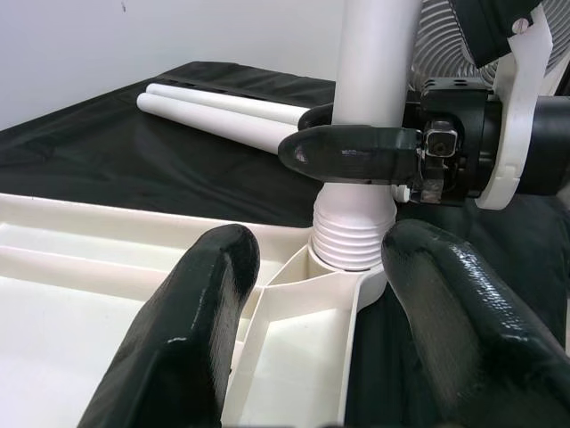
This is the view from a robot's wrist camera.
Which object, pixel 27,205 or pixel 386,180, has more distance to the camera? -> Pixel 27,205
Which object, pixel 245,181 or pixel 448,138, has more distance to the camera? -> Pixel 245,181
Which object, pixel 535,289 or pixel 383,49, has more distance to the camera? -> Pixel 535,289
